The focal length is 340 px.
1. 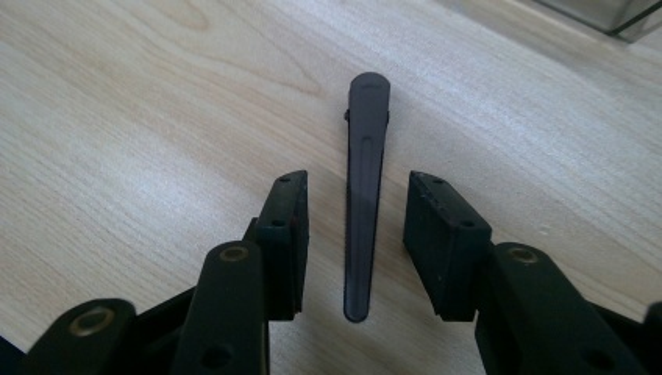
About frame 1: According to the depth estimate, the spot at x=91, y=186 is 12.4 centimetres from the camera.
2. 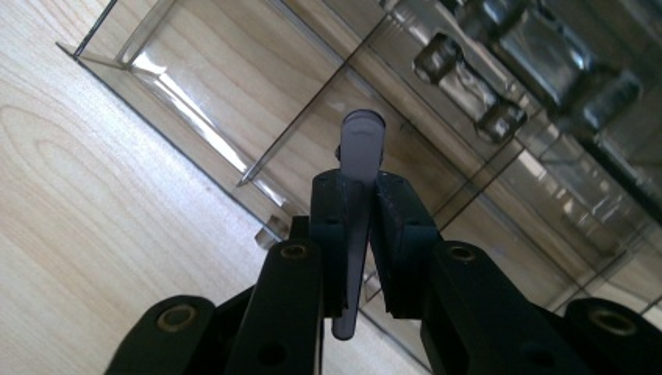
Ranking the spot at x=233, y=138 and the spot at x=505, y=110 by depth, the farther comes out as the spot at x=233, y=138.
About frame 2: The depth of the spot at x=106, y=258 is 16.1 centimetres.
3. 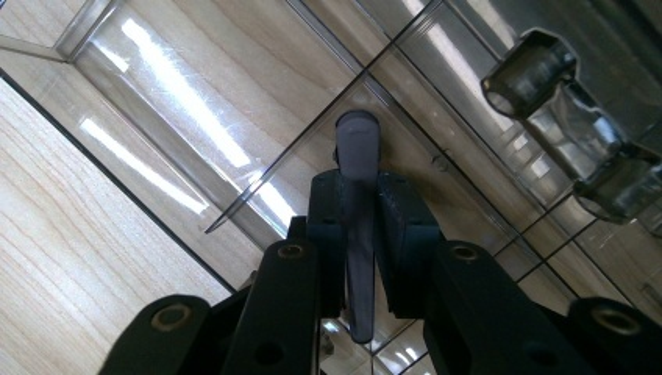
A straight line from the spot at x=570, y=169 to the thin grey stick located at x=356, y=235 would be 5.0 centimetres long.
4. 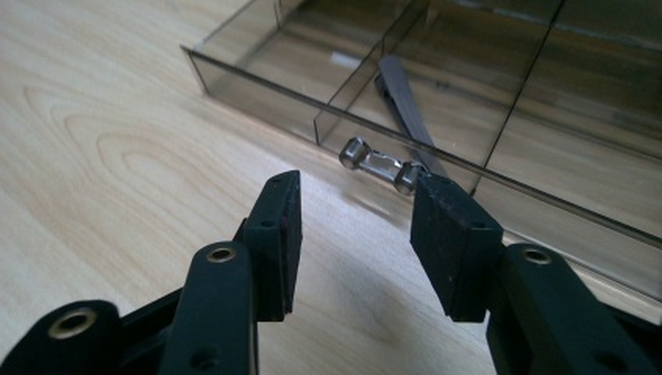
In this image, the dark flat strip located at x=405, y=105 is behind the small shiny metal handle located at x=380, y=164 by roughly 2.7 centimetres.
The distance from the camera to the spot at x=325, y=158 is 16.2 centimetres.
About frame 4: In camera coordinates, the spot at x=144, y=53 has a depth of 21.7 centimetres.
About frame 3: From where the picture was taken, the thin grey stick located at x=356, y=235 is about 9.0 centimetres away.
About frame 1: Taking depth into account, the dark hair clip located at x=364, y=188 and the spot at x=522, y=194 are 5.2 centimetres apart.
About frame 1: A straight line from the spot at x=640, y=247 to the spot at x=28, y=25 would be 22.9 centimetres long.
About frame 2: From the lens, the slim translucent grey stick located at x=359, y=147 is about 8.1 centimetres away.
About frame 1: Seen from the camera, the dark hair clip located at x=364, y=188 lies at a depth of 10.9 centimetres.
